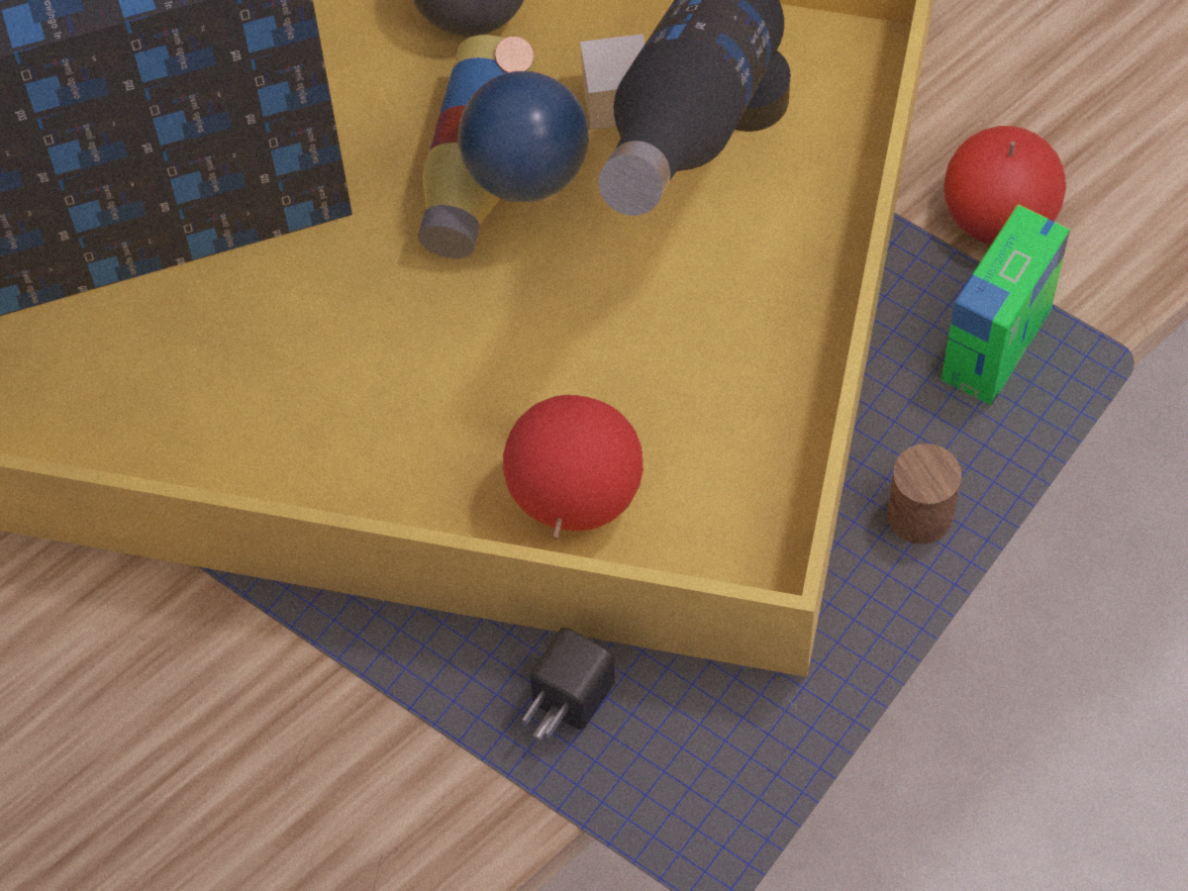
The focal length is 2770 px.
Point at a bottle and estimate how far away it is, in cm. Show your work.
Location: (686, 94)
Edge pixels: (630, 68), (734, 126)
Size in the image = sqrt((734 - 630)^2 + (126 - 68)^2) = 119 px
Actual size ≈ 5.8 cm
Distance from the camera = focal length * actual size / size in the image = 2770 * 5.8 / 119 = 135.0 cm
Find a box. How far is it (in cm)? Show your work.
Location: (1004, 304)
Edge pixels: (953, 385), (1054, 222)
Size in the image = sqrt((1054 - 953)^2 + (385 - 222)^2) = 192 px
Actual size ≈ 10.0 cm
Distance from the camera = focal length * actual size / size in the image = 2770 * 10.0 / 192 = 144.3 cm
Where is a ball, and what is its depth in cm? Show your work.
Location: (523, 137)
Edge pixels: (523, 70), (523, 201)
Size in the image = 201 - 70 = 131 px
Actual size ≈ 6.5 cm
Distance from the camera = focal length * actual size / size in the image = 2770 * 6.5 / 131 = 137.4 cm
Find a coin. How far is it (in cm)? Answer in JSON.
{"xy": [514, 54], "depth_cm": 146.2}
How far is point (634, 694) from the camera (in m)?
1.338
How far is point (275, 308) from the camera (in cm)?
144.3
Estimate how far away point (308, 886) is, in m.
1.297
